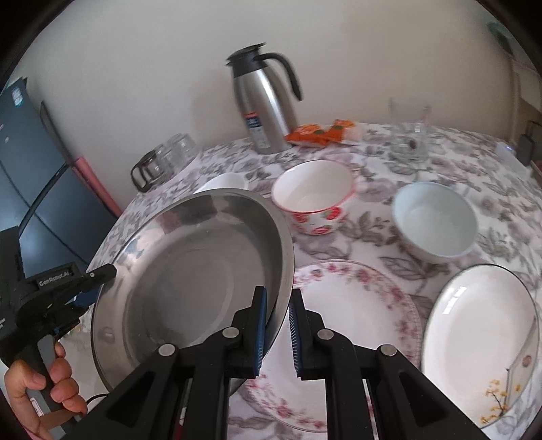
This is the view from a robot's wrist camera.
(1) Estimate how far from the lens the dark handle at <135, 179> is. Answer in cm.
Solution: 57.0
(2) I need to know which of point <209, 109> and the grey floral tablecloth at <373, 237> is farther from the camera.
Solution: point <209, 109>
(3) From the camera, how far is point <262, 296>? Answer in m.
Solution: 0.109
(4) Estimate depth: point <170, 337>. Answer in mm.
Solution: 156
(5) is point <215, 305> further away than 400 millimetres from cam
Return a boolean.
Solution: false
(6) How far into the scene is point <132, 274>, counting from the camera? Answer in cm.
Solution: 20.9
